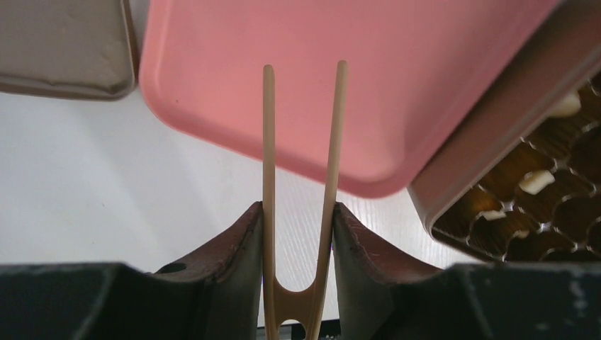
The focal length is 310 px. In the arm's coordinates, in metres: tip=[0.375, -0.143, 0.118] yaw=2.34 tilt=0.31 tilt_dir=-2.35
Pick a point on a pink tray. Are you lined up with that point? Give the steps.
Pink tray: at (429, 49)
Going straight down, the gripper lands at: (300, 121)
Error right in the picture ≈ 0.088 m
Error up in the picture ≈ 0.054 m
Picture right, in the arm's axes = (cos(yaw), sin(yaw)) = (cos(2.34), sin(2.34)) = (-0.696, 0.718)
Picture up, in the arm's axes = (-sin(yaw), cos(yaw)) = (-0.718, -0.696)
Move = error right * picture right + error up * picture up = 0.088 * (-0.696, 0.718) + 0.054 * (-0.718, -0.696) = (-0.100, 0.026) m
New position = tip + move = (0.375, -0.143) + (-0.100, 0.026) = (0.275, -0.117) m
Distance to move = sqrt((-0.100)^2 + 0.026^2) = 0.103 m
Lined up (within 0.02 m)? 0.103 >= 0.02, so no
